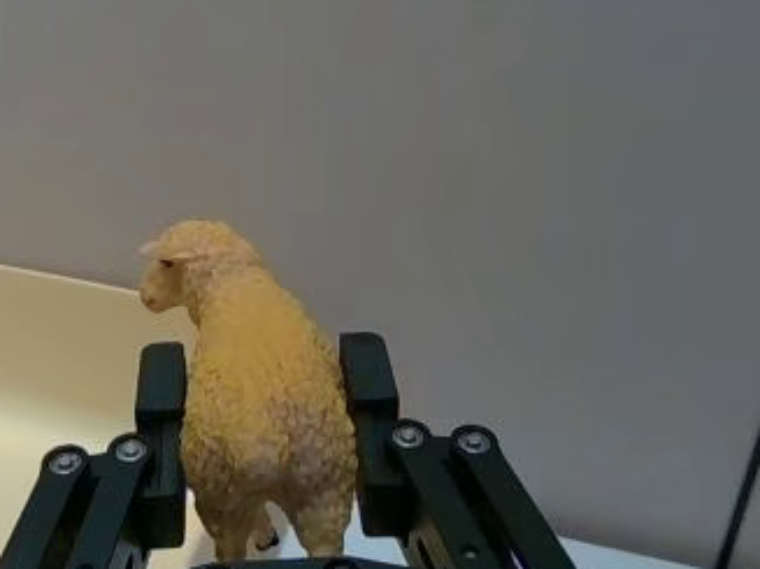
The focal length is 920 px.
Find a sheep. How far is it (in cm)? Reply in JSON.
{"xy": [268, 426], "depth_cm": 15.1}
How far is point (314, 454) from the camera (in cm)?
15.1
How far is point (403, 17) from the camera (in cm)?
32.1
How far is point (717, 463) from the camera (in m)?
0.353
